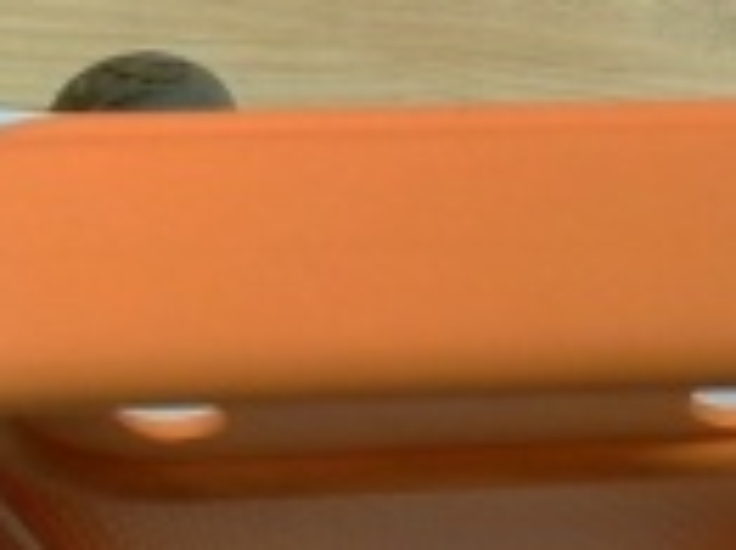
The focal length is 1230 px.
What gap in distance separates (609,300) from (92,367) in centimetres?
1.9

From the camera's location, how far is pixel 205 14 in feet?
1.119

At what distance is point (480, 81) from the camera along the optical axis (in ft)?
1.087

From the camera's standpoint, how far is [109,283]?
4.5cm

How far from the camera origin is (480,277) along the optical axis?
45 millimetres

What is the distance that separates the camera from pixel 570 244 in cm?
4.6

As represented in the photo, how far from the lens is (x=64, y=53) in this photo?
1.093 feet

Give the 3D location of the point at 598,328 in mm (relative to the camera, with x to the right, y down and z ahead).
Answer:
(8, 2, 44)

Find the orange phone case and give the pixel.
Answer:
(587, 395)

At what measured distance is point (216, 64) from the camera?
0.332 m

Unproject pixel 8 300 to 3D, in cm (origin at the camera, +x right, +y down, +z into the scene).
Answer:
(-1.3, 0.1, 4.5)

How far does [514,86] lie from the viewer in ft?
1.086
